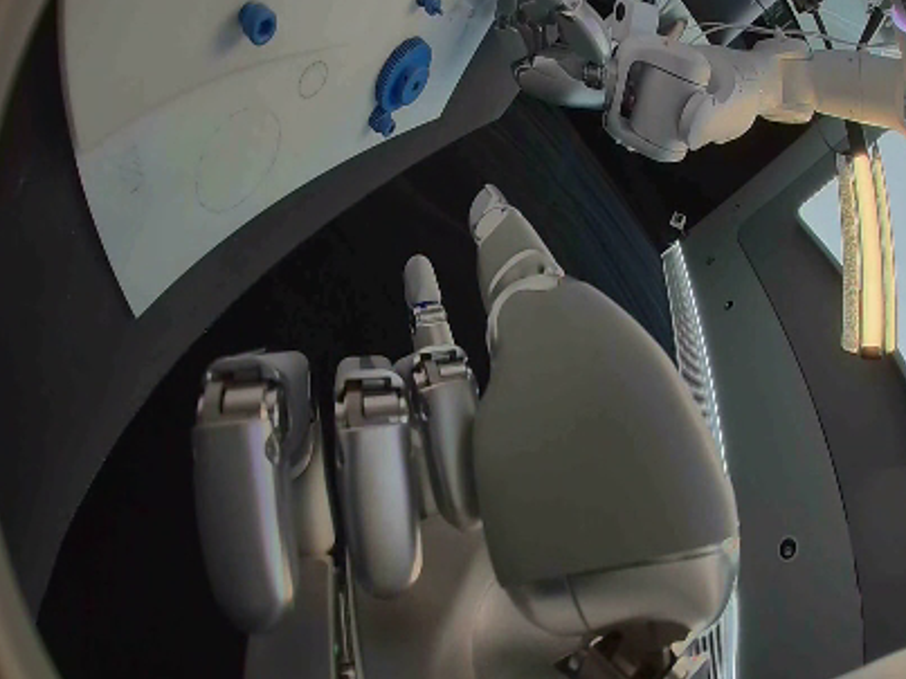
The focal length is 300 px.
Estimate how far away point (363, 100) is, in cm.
21.3
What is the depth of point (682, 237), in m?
2.76
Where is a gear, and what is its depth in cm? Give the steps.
Location: (401, 79)
Endpoints: (382, 104), (426, 46)
Size in the image = sqrt((426 - 382)^2 + (104 - 46)^2) = 73 px
Real size: about 5.5 cm
Distance from the camera = focal length * real size / size in the image = 300 * 5.5 / 73 = 22.6 cm
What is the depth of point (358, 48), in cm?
16.3
